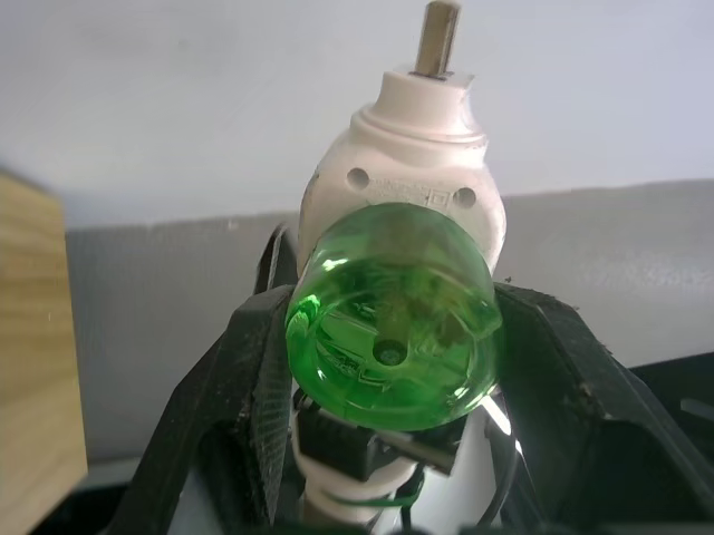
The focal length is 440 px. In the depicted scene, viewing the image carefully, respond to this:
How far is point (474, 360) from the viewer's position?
80 mm

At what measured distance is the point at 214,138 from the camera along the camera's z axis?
1.292ft

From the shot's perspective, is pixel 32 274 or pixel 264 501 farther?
pixel 32 274

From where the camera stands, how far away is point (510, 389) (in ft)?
0.271

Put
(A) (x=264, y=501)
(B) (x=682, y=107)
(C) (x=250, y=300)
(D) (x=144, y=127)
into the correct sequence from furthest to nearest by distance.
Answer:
(B) (x=682, y=107), (D) (x=144, y=127), (C) (x=250, y=300), (A) (x=264, y=501)

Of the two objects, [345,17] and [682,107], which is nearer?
[345,17]

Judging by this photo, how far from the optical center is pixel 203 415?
6.1cm

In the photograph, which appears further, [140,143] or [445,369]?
[140,143]

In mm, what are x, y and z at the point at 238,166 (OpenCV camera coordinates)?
(-131, -111, 486)

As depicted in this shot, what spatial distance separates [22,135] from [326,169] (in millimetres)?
339

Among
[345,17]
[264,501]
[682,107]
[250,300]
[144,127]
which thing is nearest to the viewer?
[264,501]

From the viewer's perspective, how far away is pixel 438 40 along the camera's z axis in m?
0.090

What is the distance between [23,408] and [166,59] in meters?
0.301

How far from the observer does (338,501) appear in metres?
0.203

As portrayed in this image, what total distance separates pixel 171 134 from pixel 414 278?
13.98 inches

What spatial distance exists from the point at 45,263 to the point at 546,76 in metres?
0.487

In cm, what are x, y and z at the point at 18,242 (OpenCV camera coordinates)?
(-28.9, -2.1, 37.2)

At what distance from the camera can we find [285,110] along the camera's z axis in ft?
1.169

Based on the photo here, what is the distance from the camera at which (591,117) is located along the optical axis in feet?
1.531

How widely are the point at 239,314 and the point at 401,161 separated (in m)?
0.045

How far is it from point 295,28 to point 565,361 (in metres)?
0.244

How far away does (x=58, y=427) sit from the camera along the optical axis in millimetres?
411

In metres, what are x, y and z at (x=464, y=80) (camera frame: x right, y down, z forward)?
(0.022, -0.038, 0.089)
